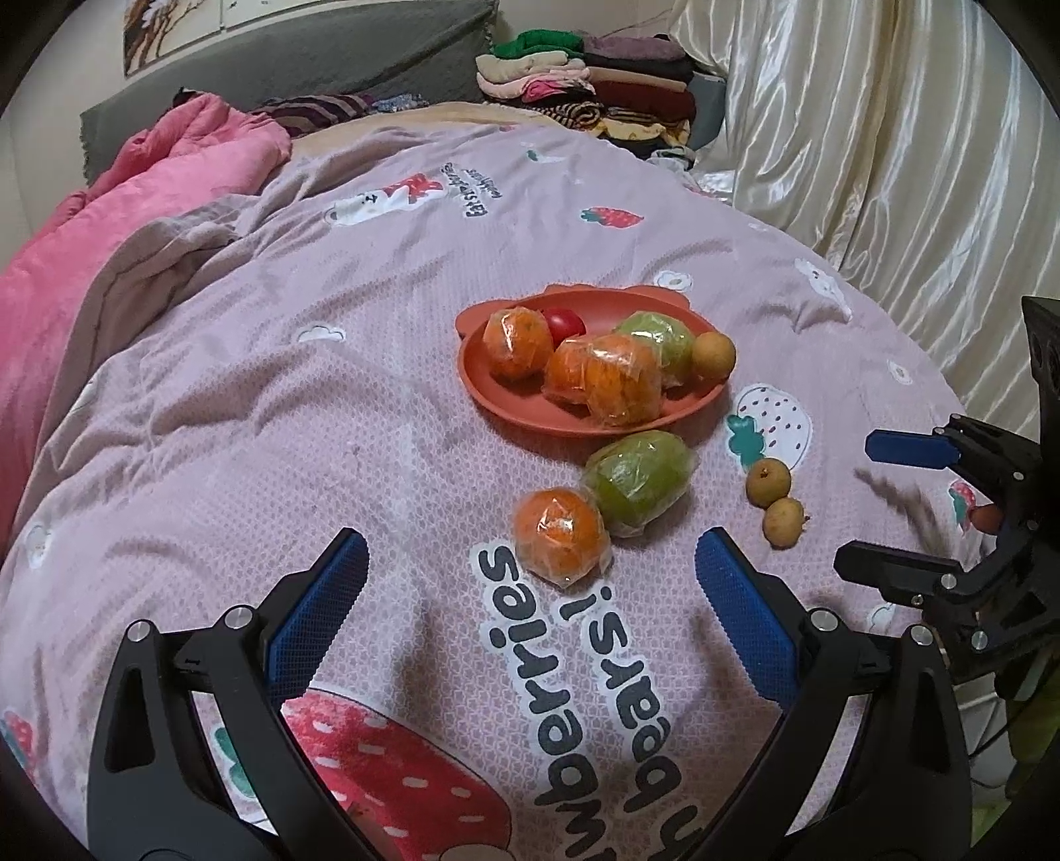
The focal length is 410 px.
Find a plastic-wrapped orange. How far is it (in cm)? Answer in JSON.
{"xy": [517, 339], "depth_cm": 21.7}
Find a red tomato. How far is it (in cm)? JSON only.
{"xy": [564, 324], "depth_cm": 24.7}
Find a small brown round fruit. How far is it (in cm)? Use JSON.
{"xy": [767, 485], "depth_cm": 18.1}
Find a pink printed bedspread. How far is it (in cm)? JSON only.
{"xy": [273, 396], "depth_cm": 20.0}
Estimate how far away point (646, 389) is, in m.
0.173
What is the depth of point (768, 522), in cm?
17.2
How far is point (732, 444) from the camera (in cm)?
21.0
